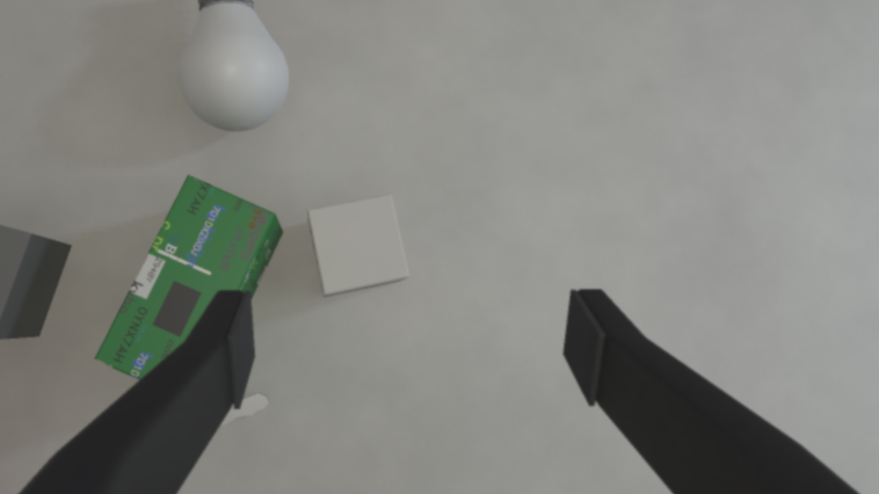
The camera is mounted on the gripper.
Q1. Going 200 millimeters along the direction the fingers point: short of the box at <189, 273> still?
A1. No.

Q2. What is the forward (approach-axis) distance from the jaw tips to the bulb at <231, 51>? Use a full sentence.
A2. In the gripper's forward direction, the gap from the tips to the bulb at <231, 51> measures 159 millimeters.

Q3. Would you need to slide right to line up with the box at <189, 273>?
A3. No.

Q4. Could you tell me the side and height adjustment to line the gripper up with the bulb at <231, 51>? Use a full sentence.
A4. The alignment correction needed for the bulb at <231, 51> in the gripper's frame is 68 millimeters to the left and 43 millimeters up.

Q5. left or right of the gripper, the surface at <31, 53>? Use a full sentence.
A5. The surface at <31, 53> lies to the gripper's left.

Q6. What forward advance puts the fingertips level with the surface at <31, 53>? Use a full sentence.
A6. The axial distance from the jaws to the surface at <31, 53> is 204 millimeters.

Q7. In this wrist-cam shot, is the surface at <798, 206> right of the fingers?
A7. Yes.

